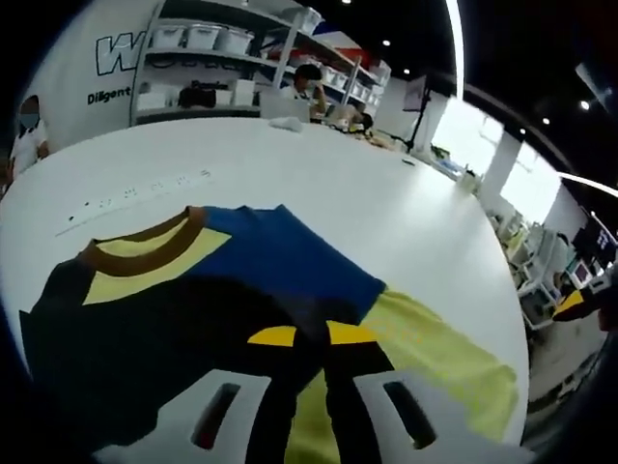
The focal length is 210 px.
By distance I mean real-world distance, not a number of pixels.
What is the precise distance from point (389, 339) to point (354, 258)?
97mm

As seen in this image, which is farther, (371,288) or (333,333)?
(371,288)

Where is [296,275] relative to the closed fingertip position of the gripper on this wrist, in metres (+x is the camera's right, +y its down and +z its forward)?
(-0.012, -0.014, 0.043)

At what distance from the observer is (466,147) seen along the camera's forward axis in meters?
3.81

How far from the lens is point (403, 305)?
0.555 feet

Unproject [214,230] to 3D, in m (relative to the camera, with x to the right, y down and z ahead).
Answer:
(-0.095, -0.001, 0.180)

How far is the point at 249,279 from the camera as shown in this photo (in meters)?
0.15

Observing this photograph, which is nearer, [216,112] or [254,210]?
[254,210]

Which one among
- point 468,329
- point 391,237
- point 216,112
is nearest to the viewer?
point 468,329

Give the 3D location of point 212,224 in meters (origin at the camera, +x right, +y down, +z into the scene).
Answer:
(-0.099, -0.007, 0.185)

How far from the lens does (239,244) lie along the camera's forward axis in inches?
7.00

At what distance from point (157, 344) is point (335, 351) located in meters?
0.11

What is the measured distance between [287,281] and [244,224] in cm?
8.0

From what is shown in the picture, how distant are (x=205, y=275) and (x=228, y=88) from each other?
2.41 m

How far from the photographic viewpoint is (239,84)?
161.0 cm

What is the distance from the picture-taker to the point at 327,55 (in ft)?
7.75

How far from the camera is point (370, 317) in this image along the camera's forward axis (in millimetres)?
156

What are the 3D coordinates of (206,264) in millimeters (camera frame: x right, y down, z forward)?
(-87, 26, 149)

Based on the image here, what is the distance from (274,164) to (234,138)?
0.20m

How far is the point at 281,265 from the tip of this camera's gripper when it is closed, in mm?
59

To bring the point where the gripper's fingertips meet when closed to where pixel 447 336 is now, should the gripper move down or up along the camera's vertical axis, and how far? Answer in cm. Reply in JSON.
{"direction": "down", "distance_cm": 5.3}

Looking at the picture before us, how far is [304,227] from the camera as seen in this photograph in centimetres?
22.2

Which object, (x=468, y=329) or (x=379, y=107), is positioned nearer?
(x=468, y=329)

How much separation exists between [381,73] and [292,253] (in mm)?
5209

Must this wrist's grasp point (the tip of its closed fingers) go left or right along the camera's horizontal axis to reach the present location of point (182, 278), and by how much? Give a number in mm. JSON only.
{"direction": "left", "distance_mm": 96}

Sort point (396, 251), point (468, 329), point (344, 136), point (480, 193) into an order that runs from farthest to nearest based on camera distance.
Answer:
point (480, 193)
point (344, 136)
point (396, 251)
point (468, 329)

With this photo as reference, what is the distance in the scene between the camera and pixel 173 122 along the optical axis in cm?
55.2
